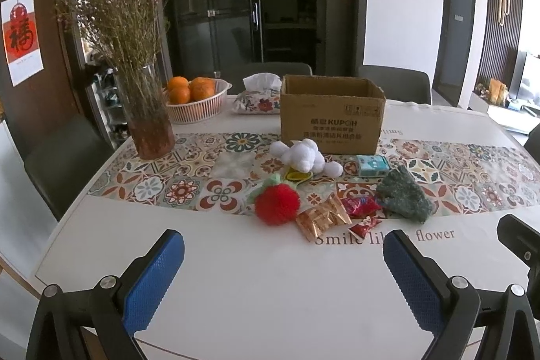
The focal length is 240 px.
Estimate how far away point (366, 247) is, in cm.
36.7
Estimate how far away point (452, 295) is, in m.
0.059
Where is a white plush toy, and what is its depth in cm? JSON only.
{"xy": [304, 157], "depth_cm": 44.8}
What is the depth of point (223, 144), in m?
0.625
